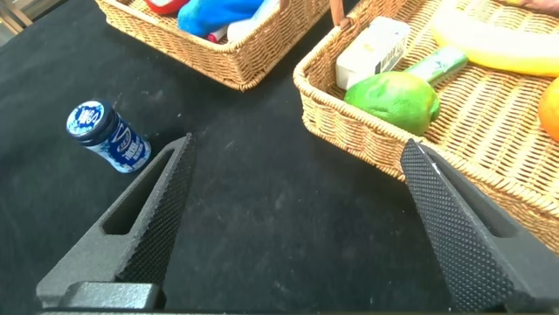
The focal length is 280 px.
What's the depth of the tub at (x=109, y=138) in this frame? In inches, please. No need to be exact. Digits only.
12

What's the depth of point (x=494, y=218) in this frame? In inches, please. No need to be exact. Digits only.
3

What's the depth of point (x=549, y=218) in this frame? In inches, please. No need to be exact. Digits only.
7

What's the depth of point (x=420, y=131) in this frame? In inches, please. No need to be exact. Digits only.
9

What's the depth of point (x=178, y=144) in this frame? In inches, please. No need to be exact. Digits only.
4

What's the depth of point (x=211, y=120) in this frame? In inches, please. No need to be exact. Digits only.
14

